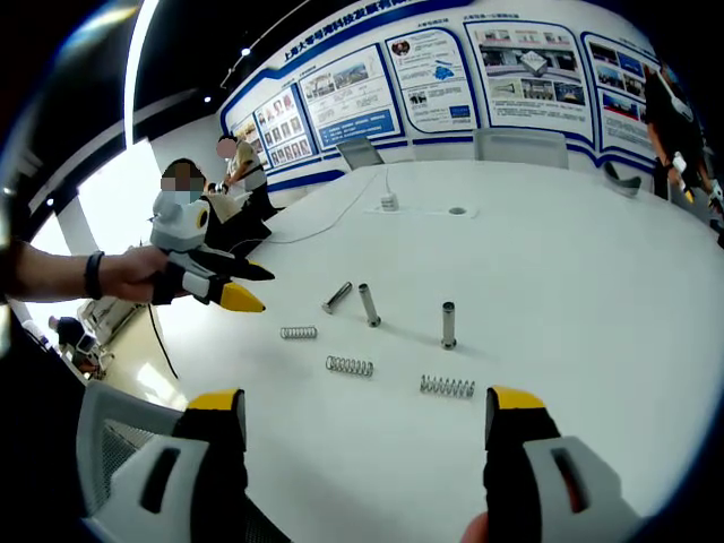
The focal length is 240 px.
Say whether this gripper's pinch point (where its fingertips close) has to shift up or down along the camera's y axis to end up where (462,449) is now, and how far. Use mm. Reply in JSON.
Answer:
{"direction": "down", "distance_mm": 76}

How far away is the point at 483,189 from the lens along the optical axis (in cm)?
56.6

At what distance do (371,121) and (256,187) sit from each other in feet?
4.415

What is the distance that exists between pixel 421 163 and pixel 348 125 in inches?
69.30

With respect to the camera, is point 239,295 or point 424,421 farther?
point 239,295

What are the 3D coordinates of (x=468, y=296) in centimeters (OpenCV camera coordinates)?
(13.0, 2.1, 28.3)

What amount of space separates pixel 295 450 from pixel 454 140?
7.534 feet

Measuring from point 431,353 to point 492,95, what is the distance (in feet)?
6.936

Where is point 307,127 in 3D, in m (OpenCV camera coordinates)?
(-0.748, -1.926, 2.481)

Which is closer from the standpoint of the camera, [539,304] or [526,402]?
[526,402]

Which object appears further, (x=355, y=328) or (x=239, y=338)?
(x=239, y=338)

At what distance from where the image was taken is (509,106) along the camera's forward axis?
1267mm

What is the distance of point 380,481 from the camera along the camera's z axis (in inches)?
5.60

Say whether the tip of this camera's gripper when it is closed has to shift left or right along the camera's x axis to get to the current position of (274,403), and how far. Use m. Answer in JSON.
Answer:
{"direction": "left", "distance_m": 0.107}

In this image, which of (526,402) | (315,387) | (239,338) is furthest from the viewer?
(239,338)

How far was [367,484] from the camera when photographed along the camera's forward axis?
14.2 cm

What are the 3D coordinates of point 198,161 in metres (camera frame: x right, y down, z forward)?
(-3.058, -2.170, 3.125)

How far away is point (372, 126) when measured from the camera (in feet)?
6.841

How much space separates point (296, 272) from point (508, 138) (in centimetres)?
97.1

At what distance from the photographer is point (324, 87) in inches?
78.19

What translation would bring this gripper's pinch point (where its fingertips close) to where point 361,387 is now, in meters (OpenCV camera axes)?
(-0.009, 0.046, 0.098)

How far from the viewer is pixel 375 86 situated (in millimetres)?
1753

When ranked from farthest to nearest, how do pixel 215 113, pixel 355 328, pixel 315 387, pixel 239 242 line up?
pixel 215 113
pixel 239 242
pixel 355 328
pixel 315 387

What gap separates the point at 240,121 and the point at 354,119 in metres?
2.397

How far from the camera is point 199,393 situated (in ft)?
0.828

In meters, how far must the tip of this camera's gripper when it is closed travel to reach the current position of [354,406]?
0.103

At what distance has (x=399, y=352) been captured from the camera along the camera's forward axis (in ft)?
0.811
